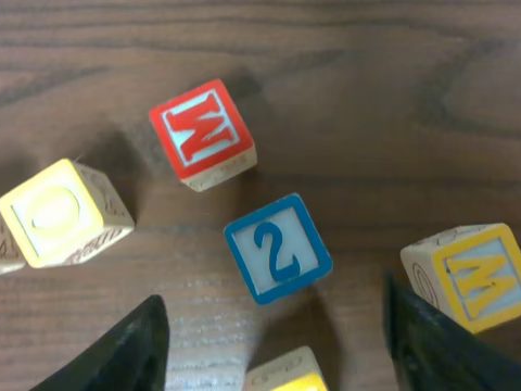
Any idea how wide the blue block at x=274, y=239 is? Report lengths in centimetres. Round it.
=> 3 cm
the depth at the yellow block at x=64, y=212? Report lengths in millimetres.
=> 122 mm
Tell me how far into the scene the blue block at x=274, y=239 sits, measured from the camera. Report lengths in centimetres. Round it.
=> 12 cm
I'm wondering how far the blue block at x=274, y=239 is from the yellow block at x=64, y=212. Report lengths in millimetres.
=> 74 mm
